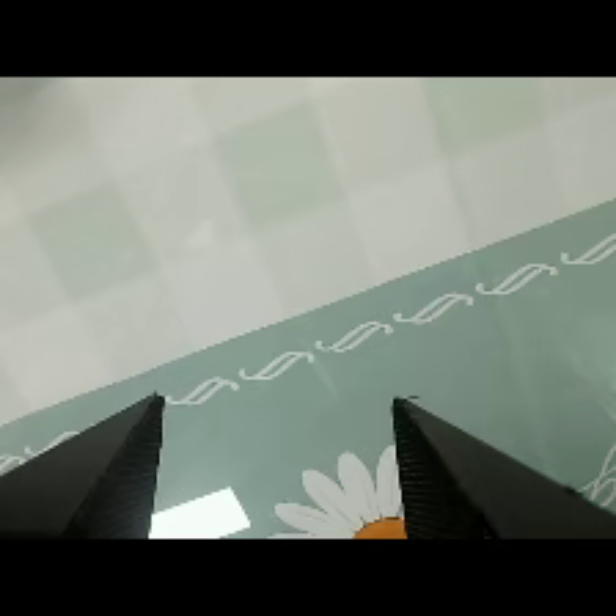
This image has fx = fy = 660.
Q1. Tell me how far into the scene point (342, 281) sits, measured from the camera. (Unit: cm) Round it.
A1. 27 cm.

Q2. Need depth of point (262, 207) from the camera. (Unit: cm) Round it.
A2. 26 cm.

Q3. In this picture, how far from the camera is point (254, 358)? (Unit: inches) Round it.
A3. 11 in.

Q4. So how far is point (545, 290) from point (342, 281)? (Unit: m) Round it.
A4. 0.08 m.

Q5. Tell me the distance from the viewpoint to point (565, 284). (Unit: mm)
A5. 272 mm.

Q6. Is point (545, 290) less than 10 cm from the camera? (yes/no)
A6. No.

